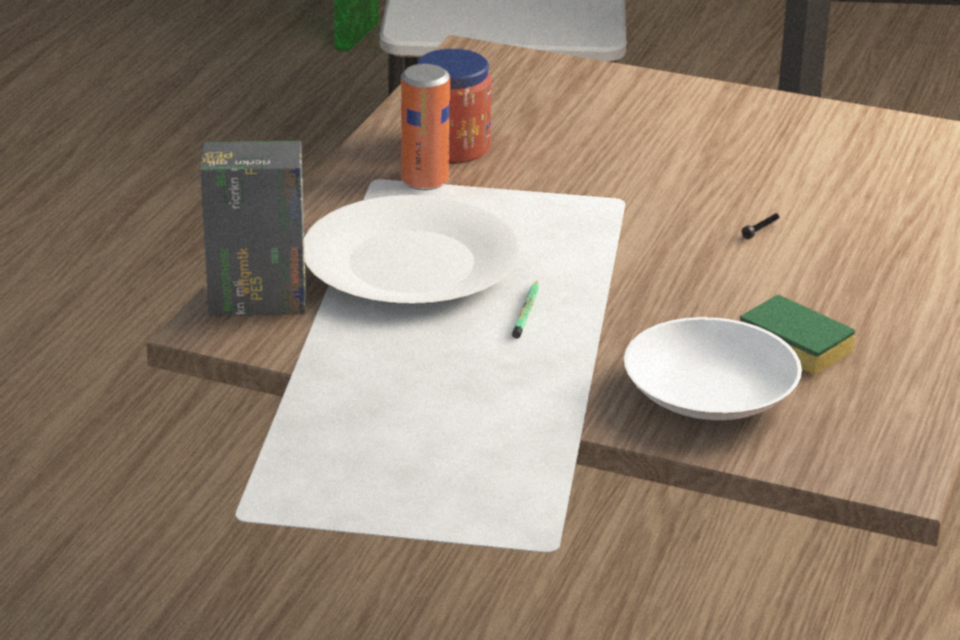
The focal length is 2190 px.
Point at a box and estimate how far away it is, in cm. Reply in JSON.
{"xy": [253, 227], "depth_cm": 216.4}
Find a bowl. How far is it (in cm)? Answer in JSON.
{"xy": [712, 367], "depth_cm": 213.8}
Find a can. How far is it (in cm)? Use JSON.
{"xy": [425, 127], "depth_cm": 240.5}
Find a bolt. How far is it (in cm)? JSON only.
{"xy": [751, 230], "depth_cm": 235.8}
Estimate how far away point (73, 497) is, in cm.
346.9
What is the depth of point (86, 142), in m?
4.53
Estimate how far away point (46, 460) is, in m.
3.56
